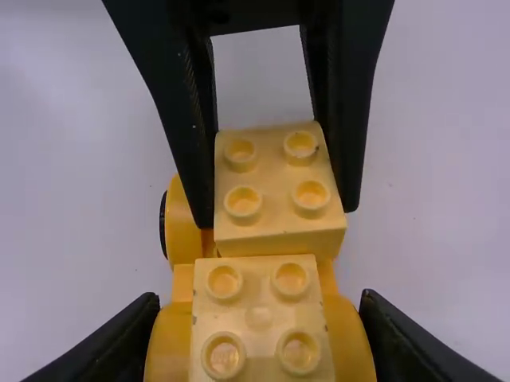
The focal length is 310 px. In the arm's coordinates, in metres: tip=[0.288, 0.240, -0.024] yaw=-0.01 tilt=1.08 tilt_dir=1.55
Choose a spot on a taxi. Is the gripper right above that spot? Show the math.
Taxi: pixel (347, 346)
Where the gripper would land: (258, 309)
Gap right in the picture ≈ 0.021 m
Gap up in the picture ≈ -0.013 m
Picture right, in the arm's axes = (cos(yaw), sin(yaw)) = (cos(-0.01), sin(-0.01)) = (1.000, -0.010)
Picture up, in the arm's axes = (-sin(yaw), cos(yaw)) = (0.010, 1.000)
Move = gap right * picture right + gap up * picture up = 0.021 * (1.000, -0.010) + (-0.013) * (0.010, 1.000) = (0.021, -0.013) m
Target = tip + move = (0.288, 0.240) + (0.021, -0.013) = (0.309, 0.227) m
Distance to move = sqrt(0.021^2 + (-0.013)^2) = 0.025 m
Lined up (within 0.02 m)? 0.025 >= 0.02, so no
